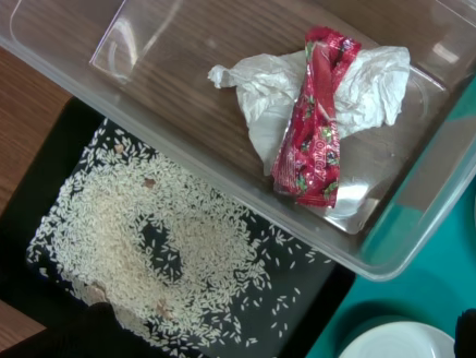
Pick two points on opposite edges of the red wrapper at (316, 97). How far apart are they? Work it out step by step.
Actual size ~ 13.3 cm
Edge pixels: (300, 203), (328, 29)
Apparent size = sqrt((328 - 300)**2 + (203 - 29)**2) = 176 px
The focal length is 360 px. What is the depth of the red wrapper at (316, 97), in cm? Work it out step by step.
Depth = focal length * actual size / apparent size = 360 * 13.3 / 176 = 27.2 cm
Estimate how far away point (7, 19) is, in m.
0.229
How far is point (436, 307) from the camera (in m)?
0.324
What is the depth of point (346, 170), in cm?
32.1
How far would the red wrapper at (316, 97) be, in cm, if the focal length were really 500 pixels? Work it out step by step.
Depth = focal length * actual size / apparent size = 500 * 13.3 / 176 = 37.8 cm
